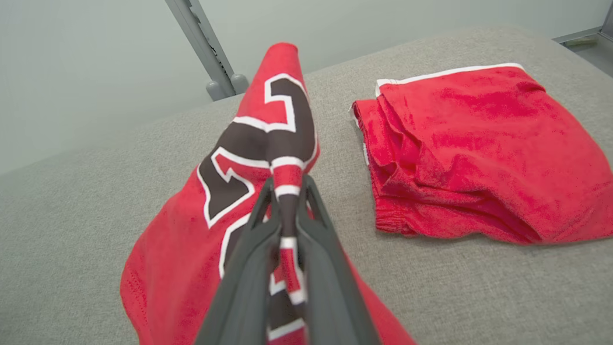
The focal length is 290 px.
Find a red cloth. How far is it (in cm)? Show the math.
Position in the image: (489, 166)
Edge pixels: (370, 172), (597, 145)
Span in the image = sqrt((597 - 370)^2 + (172 - 145)^2) = 229 px
True span ≈ 14.6 cm
Depth = focal length * true span / span in the image = 290 * 14.6 / 229 = 18.5 cm
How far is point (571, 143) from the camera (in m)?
0.183
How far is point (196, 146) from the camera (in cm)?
35.5
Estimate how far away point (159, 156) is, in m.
0.364
